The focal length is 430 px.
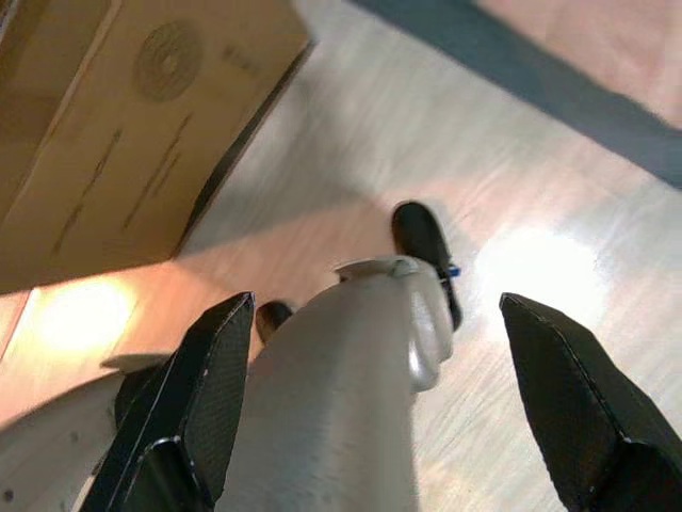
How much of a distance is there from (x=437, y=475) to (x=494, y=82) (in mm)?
564

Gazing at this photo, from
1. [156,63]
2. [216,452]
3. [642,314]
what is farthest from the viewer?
[642,314]

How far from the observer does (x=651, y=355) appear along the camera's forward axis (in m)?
0.57

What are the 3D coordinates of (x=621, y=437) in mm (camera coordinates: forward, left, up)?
(66, -43, -29)

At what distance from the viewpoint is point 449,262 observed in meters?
0.59

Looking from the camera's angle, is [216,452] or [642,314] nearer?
[216,452]

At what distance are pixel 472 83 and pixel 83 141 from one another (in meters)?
0.47

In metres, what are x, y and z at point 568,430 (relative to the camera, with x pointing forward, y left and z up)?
(0.080, -0.042, -0.034)

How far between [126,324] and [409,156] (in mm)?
554

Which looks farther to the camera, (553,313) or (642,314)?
(642,314)

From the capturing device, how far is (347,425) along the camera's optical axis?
0.13 metres

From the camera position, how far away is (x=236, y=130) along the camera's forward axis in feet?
1.95

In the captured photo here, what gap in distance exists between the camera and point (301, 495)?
0.350 feet

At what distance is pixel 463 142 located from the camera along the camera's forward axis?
587 millimetres

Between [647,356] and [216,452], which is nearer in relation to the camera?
[216,452]

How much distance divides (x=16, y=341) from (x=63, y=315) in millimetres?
131

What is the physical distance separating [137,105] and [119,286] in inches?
17.30

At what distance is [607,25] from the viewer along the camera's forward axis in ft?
0.97

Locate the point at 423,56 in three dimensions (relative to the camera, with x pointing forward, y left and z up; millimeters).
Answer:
(587, -111, 266)

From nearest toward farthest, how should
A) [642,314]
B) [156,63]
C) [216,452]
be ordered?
[216,452], [156,63], [642,314]

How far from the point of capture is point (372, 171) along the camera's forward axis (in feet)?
2.00

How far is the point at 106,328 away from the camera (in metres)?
0.75

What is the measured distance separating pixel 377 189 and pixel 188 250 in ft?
1.04
